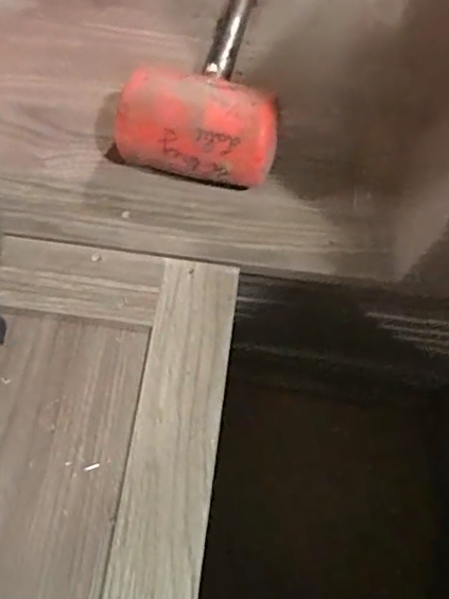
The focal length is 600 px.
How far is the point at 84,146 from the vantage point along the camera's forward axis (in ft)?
1.458

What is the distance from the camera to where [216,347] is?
0.382 meters

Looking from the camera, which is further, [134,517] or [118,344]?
[118,344]

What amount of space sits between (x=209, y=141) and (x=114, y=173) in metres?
0.087

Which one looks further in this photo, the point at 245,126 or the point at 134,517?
the point at 245,126

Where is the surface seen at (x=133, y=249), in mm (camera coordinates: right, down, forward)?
(-63, -35, 409)

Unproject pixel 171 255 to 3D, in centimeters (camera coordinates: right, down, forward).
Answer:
(-3.6, -3.0, 40.7)

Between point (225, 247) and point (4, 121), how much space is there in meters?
0.204

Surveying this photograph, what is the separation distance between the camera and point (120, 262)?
0.404m

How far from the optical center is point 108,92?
1.537ft

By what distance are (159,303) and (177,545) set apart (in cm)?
14.8

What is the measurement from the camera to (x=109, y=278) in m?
0.399

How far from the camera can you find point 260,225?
417 millimetres

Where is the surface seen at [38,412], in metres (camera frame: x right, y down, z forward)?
(-0.115, 0.070, 0.366)

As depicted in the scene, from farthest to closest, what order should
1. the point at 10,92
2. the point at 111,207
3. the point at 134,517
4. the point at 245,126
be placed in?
the point at 10,92 > the point at 111,207 > the point at 245,126 > the point at 134,517

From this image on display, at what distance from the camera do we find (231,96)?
1.252ft

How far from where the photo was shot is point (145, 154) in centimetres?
40.4

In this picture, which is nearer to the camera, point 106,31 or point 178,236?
point 178,236

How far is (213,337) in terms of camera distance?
1.264ft

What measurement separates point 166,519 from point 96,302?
144mm

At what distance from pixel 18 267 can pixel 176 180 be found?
5.00 inches

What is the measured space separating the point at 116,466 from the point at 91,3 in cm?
38.5

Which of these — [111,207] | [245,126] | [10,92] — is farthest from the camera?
[10,92]
